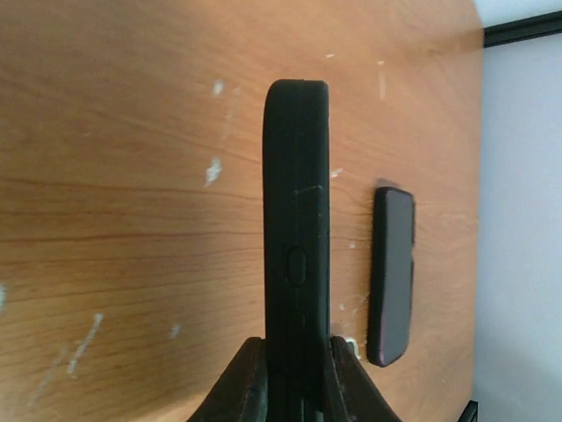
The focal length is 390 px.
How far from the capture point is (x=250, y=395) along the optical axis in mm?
64

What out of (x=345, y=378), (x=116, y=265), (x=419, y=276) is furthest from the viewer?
(x=419, y=276)

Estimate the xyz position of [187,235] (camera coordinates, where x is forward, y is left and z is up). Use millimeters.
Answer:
(169, 40, -10)

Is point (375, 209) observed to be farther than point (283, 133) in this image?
Yes

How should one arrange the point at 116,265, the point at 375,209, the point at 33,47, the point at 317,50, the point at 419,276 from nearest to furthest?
the point at 33,47, the point at 116,265, the point at 317,50, the point at 375,209, the point at 419,276

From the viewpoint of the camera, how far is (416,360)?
0.43 metres

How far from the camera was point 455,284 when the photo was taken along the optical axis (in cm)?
58.3

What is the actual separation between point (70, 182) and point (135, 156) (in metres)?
0.03

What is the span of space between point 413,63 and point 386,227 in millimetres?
196

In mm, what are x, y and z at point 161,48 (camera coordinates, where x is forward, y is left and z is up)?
(157, 47, 65)

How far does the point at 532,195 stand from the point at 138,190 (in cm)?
77.5

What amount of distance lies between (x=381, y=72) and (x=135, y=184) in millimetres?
261

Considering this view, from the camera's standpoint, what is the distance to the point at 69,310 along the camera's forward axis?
129mm

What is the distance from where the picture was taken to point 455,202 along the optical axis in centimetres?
57.4

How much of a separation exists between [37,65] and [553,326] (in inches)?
32.92

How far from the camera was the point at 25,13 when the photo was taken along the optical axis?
0.386 ft

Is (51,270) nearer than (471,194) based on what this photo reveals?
Yes

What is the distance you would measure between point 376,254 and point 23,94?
26.8cm

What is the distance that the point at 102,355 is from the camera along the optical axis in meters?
0.14

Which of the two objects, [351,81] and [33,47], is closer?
[33,47]

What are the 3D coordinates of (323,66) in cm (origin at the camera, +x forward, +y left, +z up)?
(25.9, -2.8, 9.5)

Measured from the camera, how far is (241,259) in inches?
7.75

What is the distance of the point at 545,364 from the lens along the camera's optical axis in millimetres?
687
